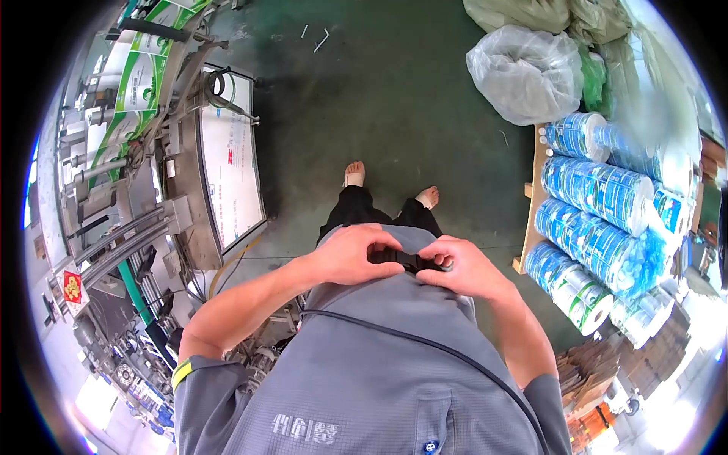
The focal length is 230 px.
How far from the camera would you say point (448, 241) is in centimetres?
35.3

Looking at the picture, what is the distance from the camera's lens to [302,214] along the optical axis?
4.717ft

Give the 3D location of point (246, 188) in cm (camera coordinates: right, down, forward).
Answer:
(-73.1, -27.7, 108.0)

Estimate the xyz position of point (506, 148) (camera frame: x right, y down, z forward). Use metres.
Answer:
(0.793, -0.582, 1.257)

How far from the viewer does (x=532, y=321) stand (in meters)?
0.298

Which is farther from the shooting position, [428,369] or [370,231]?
[370,231]

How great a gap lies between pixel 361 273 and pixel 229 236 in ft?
3.020

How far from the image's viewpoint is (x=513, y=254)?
1.573 m

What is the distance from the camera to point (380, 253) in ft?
1.214

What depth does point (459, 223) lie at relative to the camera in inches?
58.91

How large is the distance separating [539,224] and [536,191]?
0.224 metres

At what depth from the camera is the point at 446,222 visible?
1507 millimetres

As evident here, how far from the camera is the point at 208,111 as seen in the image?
0.684m

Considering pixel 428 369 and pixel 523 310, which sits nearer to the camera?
pixel 428 369

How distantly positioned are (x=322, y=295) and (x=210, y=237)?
77.7 centimetres

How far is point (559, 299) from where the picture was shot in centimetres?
108.0

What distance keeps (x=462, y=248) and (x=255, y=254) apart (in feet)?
5.294

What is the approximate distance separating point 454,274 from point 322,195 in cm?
123.0

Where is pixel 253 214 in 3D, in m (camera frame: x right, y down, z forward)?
(-0.723, -0.138, 1.159)

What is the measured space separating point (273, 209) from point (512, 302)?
1.504 m

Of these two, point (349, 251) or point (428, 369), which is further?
point (349, 251)
